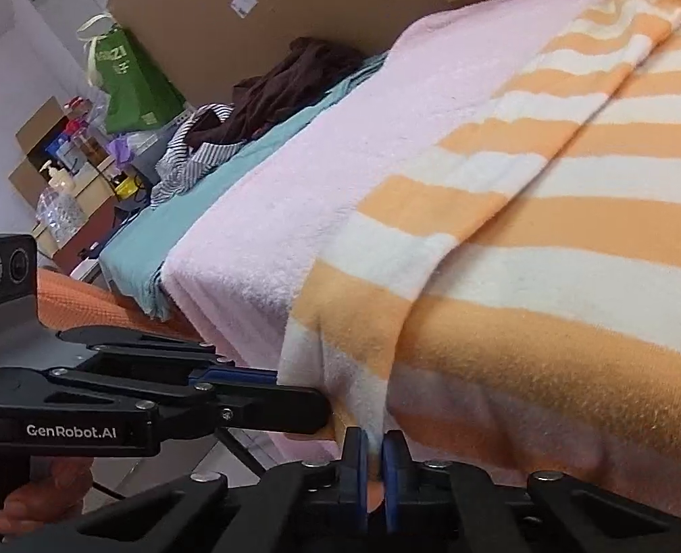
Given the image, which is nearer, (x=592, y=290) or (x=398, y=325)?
(x=592, y=290)

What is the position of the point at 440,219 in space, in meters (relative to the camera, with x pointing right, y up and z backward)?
(0.036, 0.021, -0.176)

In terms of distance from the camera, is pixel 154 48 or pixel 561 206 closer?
pixel 561 206

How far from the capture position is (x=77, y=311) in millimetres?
810

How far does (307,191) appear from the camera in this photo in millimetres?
362

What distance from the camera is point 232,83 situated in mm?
1073

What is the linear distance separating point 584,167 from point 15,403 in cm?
21.9

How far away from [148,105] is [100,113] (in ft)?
0.88

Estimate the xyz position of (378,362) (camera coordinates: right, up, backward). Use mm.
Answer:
(12, -27, -154)

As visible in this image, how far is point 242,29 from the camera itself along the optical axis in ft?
2.89

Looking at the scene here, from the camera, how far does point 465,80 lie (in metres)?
0.35

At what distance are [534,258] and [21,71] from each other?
2.63 m

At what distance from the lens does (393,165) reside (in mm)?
296

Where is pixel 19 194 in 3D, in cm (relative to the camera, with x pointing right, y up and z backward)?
(-155.8, 43.0, -204.6)

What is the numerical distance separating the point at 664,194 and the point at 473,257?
6.5 cm

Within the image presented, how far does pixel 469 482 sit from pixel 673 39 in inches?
9.78

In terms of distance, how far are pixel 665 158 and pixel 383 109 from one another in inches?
12.33

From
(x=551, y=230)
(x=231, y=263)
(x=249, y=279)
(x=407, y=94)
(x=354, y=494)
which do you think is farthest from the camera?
(x=407, y=94)

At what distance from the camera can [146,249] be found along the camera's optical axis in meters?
0.66

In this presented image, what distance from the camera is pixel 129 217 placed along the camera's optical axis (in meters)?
1.15

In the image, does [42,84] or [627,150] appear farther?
[42,84]

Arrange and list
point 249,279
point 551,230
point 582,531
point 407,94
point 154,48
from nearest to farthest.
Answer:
1. point 582,531
2. point 551,230
3. point 249,279
4. point 407,94
5. point 154,48

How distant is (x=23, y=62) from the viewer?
193.5 cm
